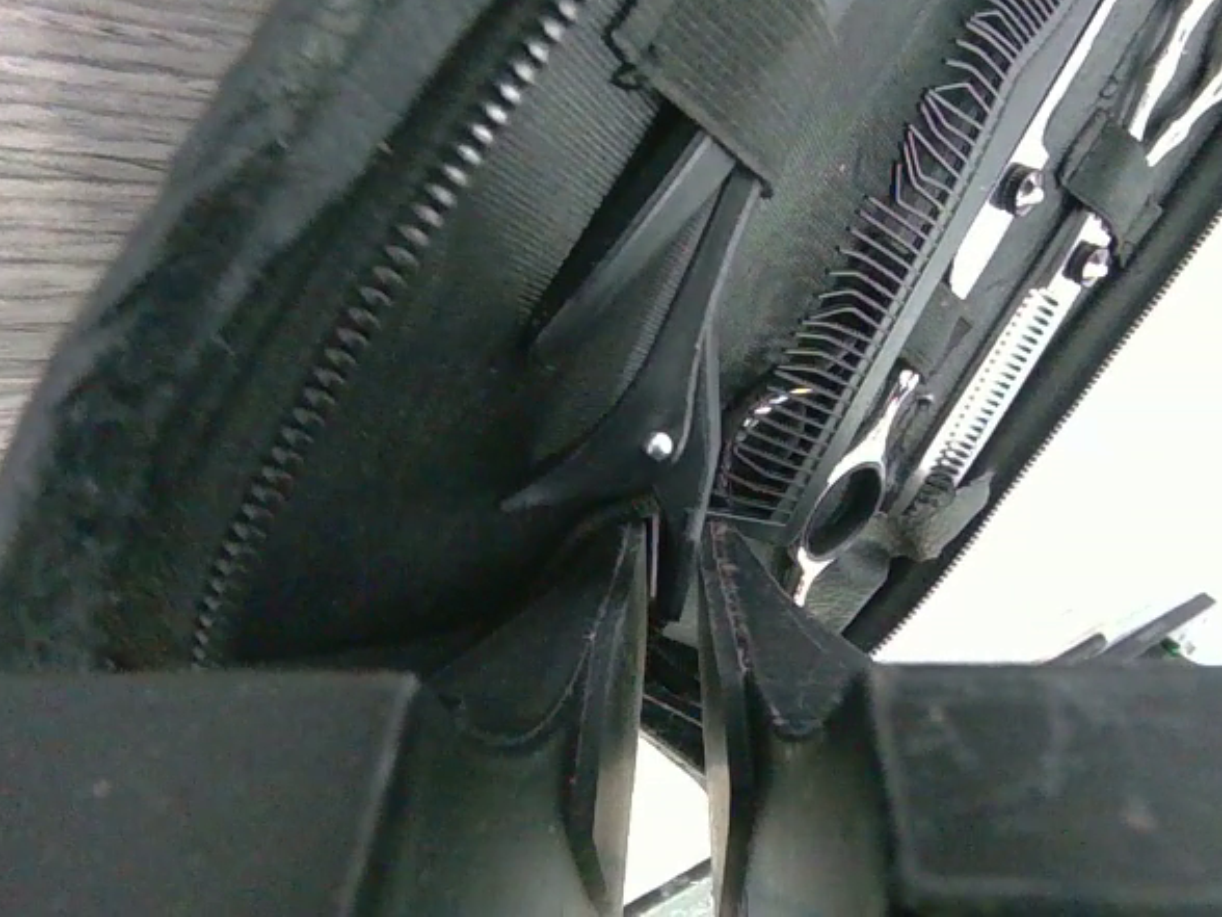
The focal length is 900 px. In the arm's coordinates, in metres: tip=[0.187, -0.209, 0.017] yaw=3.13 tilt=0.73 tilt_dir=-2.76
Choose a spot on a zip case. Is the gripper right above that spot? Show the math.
Zip case: at (678, 221)
Going straight down, the gripper lands at: (657, 526)
Error right in the picture: about -0.002 m
Error up in the picture: about 0.057 m
Picture right, in the arm's axes = (cos(yaw), sin(yaw)) = (cos(3.13), sin(3.13)) = (-1.000, 0.012)
Picture up, in the arm's axes = (-sin(yaw), cos(yaw)) = (-0.012, -1.000)
Move = error right * picture right + error up * picture up = -0.002 * (-1.000, 0.012) + 0.057 * (-0.012, -1.000) = (0.001, -0.057) m
New position = tip + move = (0.187, -0.209) + (0.001, -0.057) = (0.188, -0.266) m
Distance to move = sqrt(0.001^2 + (-0.057)^2) = 0.057 m
Lined up (within 0.02 m)? 0.057 >= 0.02, so no
